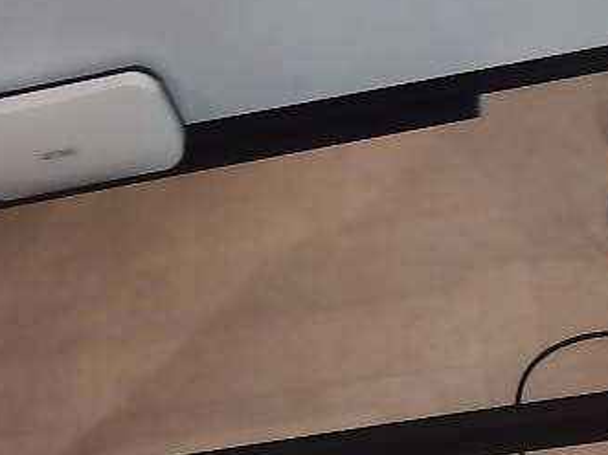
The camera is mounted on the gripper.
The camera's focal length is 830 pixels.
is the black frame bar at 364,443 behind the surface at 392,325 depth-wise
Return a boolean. false
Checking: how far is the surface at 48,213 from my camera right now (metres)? 1.76 m
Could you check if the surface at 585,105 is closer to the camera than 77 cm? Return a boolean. false
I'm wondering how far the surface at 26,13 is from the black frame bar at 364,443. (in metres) 0.44 m
